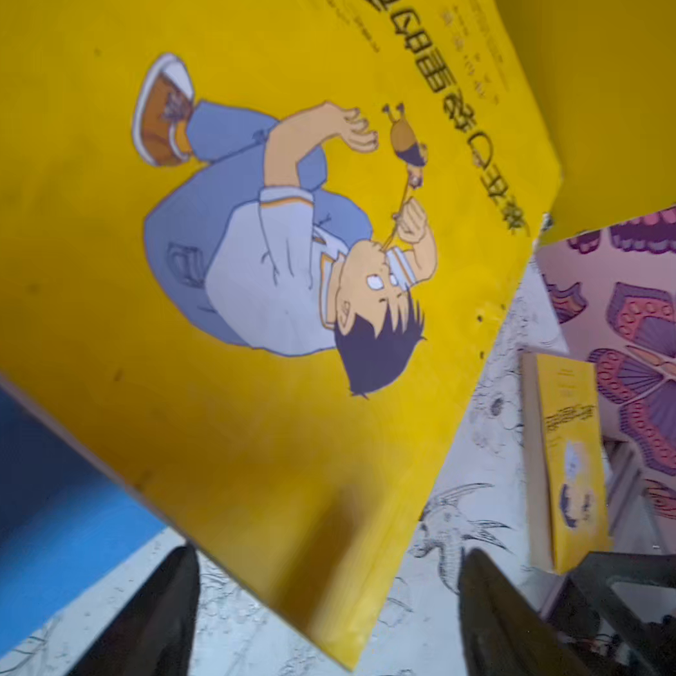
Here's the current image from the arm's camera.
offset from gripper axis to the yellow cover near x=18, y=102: Left 1.8 inches / up 3.4 inches.
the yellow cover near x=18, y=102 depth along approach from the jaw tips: 0.6 inches.
